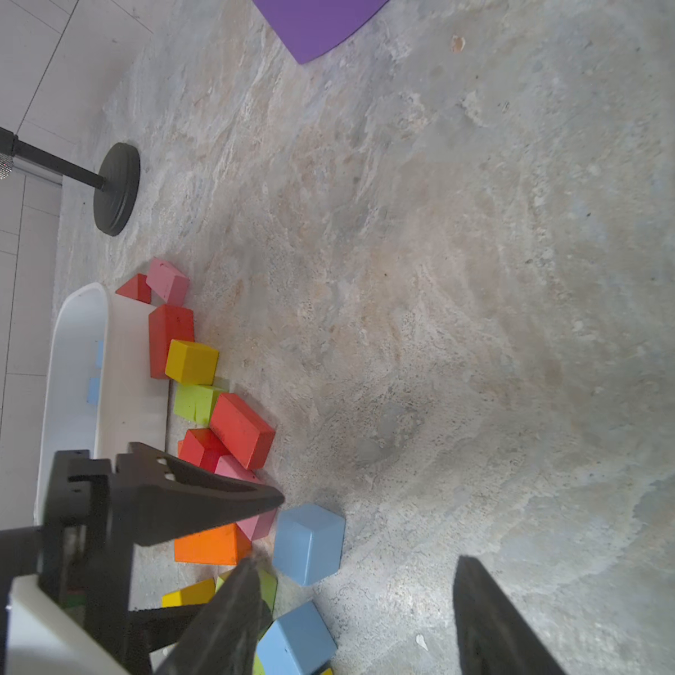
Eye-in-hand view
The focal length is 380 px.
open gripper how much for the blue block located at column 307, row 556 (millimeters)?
40 millimeters
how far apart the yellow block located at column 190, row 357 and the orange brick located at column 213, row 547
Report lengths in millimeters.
142 millimeters
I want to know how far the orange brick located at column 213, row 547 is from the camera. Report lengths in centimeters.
29.2 centimeters
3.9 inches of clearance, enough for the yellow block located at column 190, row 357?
yep
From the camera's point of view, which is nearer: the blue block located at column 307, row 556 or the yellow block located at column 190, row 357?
the blue block
